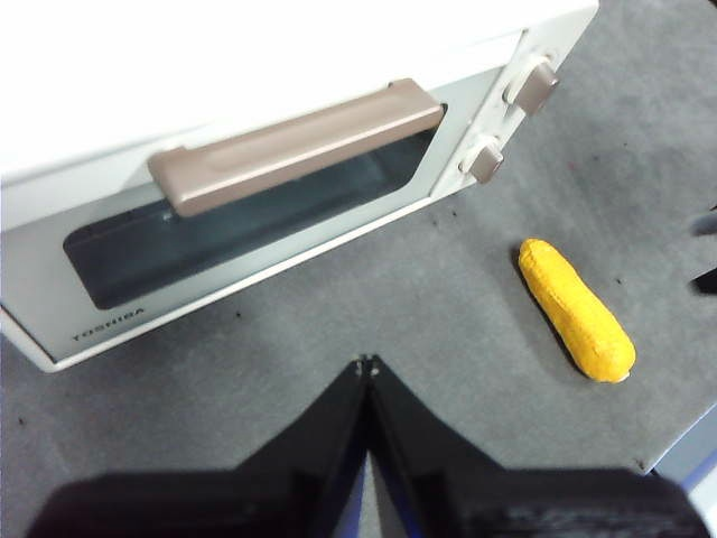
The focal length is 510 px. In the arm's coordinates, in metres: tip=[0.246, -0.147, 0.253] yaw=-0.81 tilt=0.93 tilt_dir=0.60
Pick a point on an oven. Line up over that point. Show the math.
Oven: at (259, 168)
Spot straight below the gripper: (292, 513)
Offset right in the image ~ -0.037 m
Offset up in the image ~ 0.105 m
Image right, in the arm's axes = (cos(yaw), sin(yaw)) = (cos(-0.81), sin(-0.81)) = (0.689, -0.724)
Image up, in the arm's axes = (-sin(yaw), cos(yaw)) = (0.724, 0.689)
Move = offset right * image right + offset up * image up = -0.037 * (0.689, -0.724) + 0.105 * (0.724, 0.689) = (0.051, 0.099) m
Goal = tip + move = (0.246, -0.147) + (0.051, 0.099) = (0.297, -0.048) m
Length of the move = sqrt(0.051**2 + 0.099**2) = 0.111 m
Already lined up (within 0.02 m)? 0.111 >= 0.02, so no
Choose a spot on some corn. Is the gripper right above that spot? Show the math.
Corn: at (575, 308)
Spot straight below the gripper: (292, 513)
Offset right in the image ~ 0.209 m
Offset up in the image ~ 0.146 m
Image right, in the arm's axes = (cos(yaw), sin(yaw)) = (cos(-0.81), sin(-0.81)) = (0.689, -0.724)
Image up, in the arm's axes = (-sin(yaw), cos(yaw)) = (0.724, 0.689)
Move = offset right * image right + offset up * image up = 0.209 * (0.689, -0.724) + 0.146 * (0.724, 0.689) = (0.250, -0.051) m
Goal = tip + move = (0.246, -0.147) + (0.250, -0.051) = (0.496, -0.198) m
Length of the move = sqrt(0.250**2 + (-0.051)**2) = 0.255 m
Lined up (within 0.02 m)? 0.255 >= 0.02, so no
